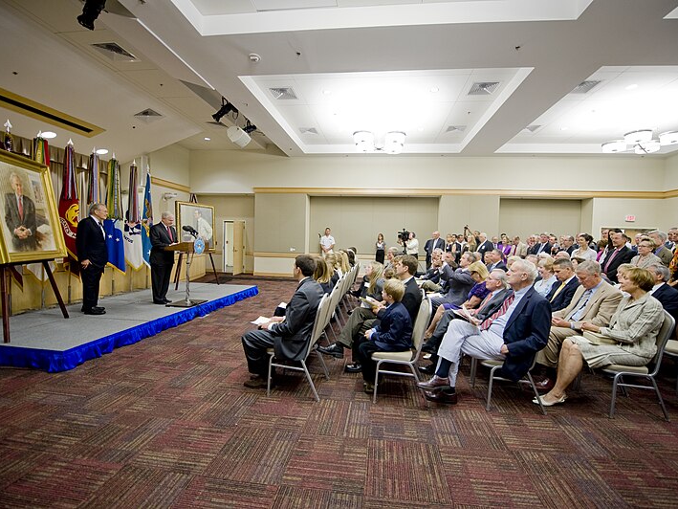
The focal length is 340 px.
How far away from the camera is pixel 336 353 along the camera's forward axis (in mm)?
3958

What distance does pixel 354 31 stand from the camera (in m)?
3.70

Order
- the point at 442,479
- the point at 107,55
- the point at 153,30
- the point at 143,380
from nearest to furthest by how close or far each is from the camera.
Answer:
1. the point at 442,479
2. the point at 143,380
3. the point at 153,30
4. the point at 107,55

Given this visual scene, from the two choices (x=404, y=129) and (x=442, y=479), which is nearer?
(x=442, y=479)

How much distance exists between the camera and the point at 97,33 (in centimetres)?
422

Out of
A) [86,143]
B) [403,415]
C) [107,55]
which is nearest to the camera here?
[403,415]

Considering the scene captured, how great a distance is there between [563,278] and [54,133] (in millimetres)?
7658

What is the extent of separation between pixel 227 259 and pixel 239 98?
6526 millimetres

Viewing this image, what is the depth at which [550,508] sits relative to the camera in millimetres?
1766

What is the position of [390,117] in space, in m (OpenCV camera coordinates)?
(1.15, -3.02, 7.47)

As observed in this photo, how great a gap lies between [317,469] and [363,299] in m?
2.02

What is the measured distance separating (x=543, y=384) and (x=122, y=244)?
6.78 metres

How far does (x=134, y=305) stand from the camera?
558 cm

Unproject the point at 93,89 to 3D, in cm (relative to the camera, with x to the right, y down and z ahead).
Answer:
(-372, -250, 528)

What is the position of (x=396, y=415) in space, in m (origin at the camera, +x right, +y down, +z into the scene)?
(0.46, 1.28, 2.71)

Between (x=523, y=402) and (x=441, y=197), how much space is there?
8.06 m

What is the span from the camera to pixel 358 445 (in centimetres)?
230

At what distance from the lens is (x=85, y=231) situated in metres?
4.84

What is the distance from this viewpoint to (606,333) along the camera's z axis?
2.78 metres

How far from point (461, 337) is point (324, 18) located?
3.59m

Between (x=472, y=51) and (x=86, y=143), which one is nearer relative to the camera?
(x=472, y=51)

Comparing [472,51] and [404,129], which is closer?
[472,51]

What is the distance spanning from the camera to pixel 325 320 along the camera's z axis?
3.35 m
